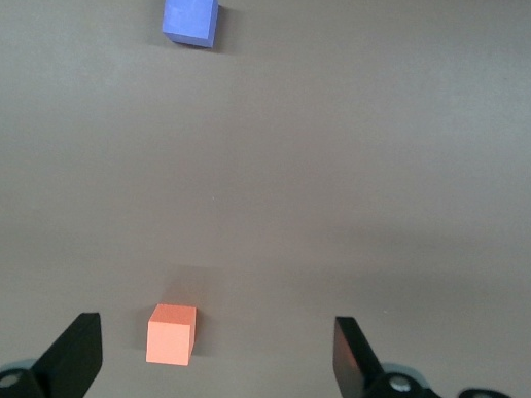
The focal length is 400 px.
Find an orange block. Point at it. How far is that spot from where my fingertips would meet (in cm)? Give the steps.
Where the fingertips would meet: pixel (221, 323), depth ≈ 16.4 cm
Orange block: pixel (171, 334), depth ≈ 56.6 cm
Forward = object depth - fingertip depth = 56.6 - 16.4 = 40.2 cm
Right of the fingertips ≈ -9.8 cm
Down from the fingertips ≈ 16.4 cm
Total distance = √(forward² + right² + down²) = √(40.2² + (-9.8)² + 16.4²) = 44.5 cm
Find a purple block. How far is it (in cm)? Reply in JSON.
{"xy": [190, 14], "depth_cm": 50.5}
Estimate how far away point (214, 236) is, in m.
0.60
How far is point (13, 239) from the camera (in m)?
0.61
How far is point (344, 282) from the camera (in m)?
0.61
